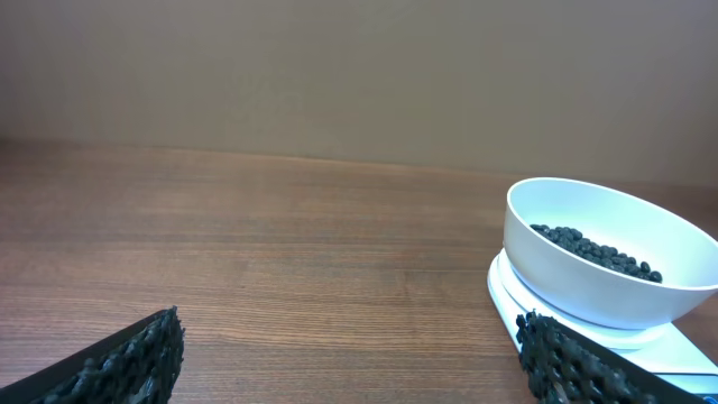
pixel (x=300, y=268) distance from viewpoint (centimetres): 37
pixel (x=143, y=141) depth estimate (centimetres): 59
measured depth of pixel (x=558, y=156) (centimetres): 64
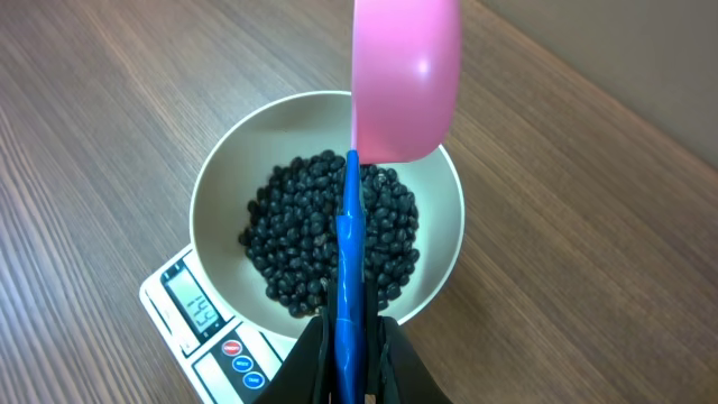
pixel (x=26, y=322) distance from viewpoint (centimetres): 30
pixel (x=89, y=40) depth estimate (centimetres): 42
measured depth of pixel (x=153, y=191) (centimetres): 34
